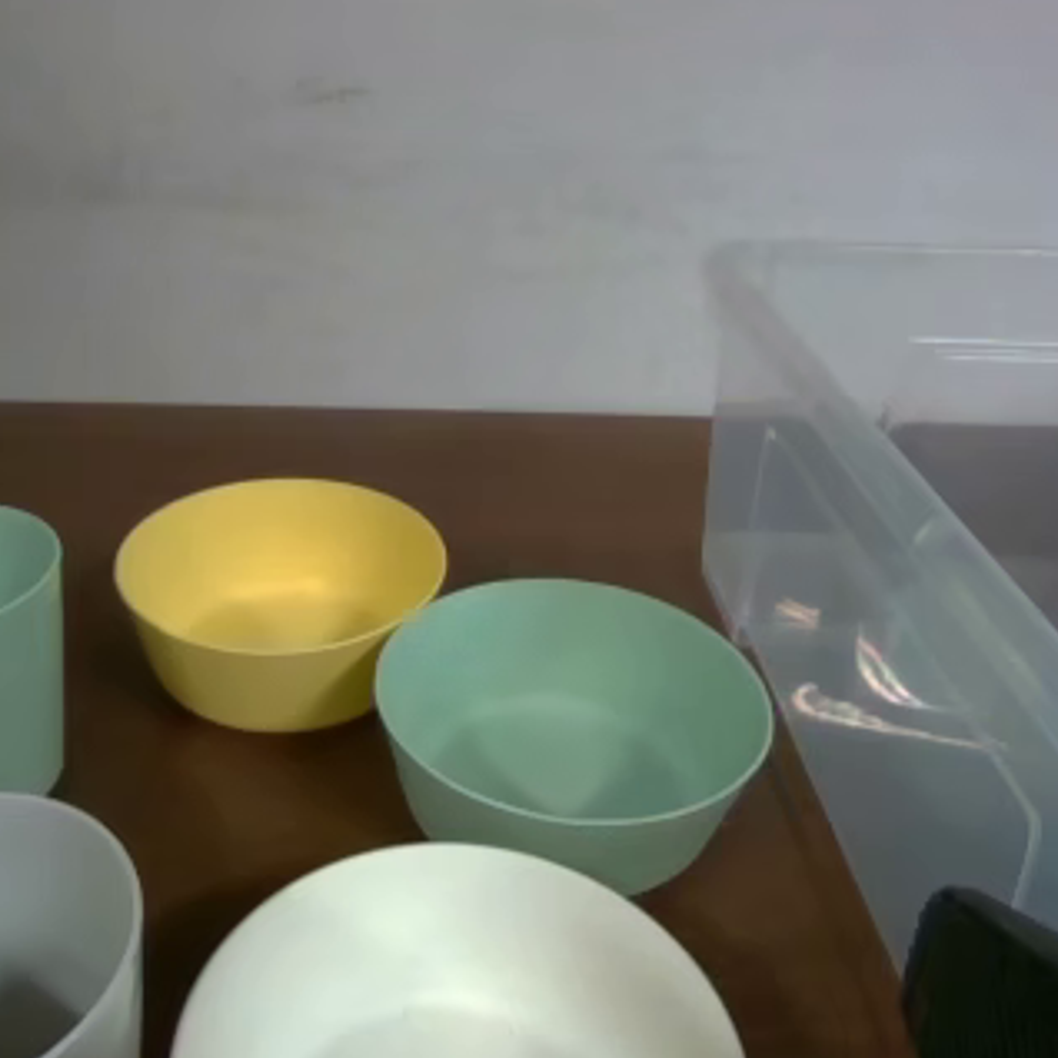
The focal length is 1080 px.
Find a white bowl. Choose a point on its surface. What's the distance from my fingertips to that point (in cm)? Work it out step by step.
Where the fingertips would meet: pixel (396, 954), depth ≈ 9.5 cm
White bowl: pixel (450, 1016), depth ≈ 27.4 cm
Forward = object depth − fingertip depth = 27.4 − 9.5 = 17.9 cm
Right of the fingertips ≈ 1.2 cm
Down from the fingertips ≈ 7.9 cm
Total distance = √(forward² + right² + down²) = √(17.9² + 1.2² + 7.9²) = 19.6 cm
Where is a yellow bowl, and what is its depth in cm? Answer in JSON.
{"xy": [274, 570], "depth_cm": 44.6}
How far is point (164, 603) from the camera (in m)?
0.407
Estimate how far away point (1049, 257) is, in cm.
42.7
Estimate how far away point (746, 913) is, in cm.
31.9
